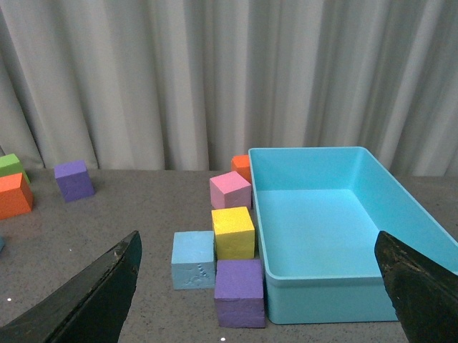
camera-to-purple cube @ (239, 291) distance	34.0 cm
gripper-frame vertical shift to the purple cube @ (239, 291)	down: 22.1 cm
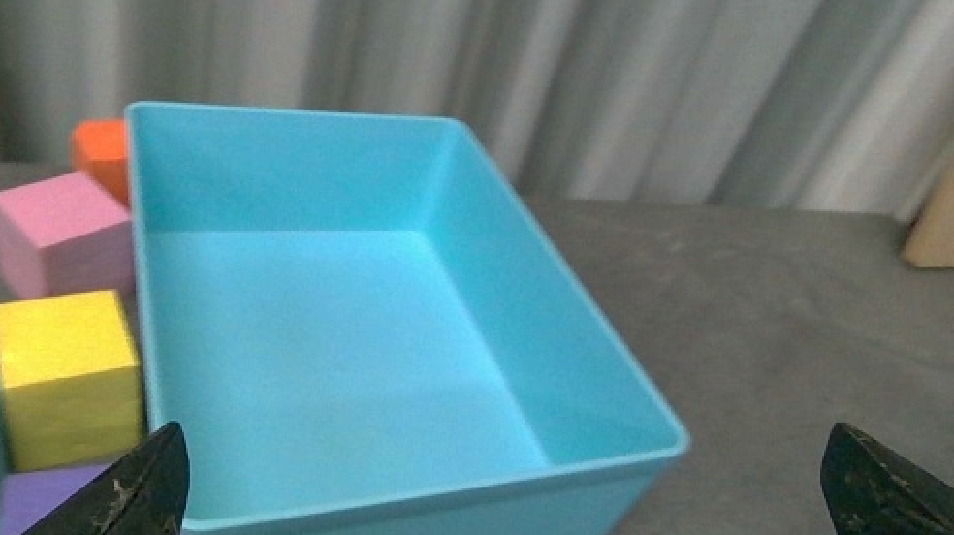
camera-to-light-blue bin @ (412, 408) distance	48.9 cm
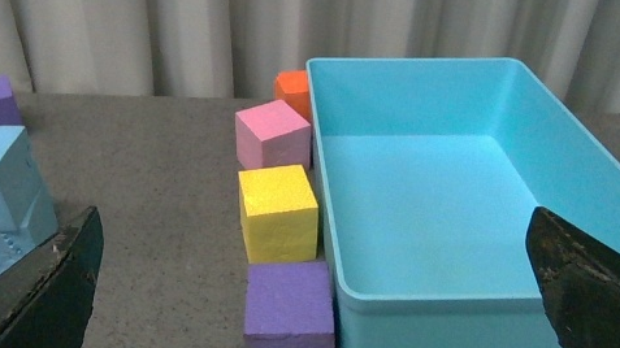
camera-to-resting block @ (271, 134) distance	52.0 cm
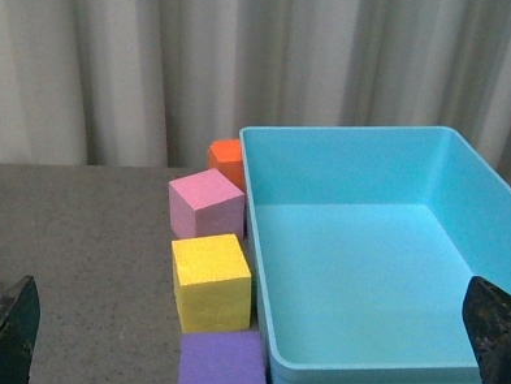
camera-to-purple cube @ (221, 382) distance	34.1 cm
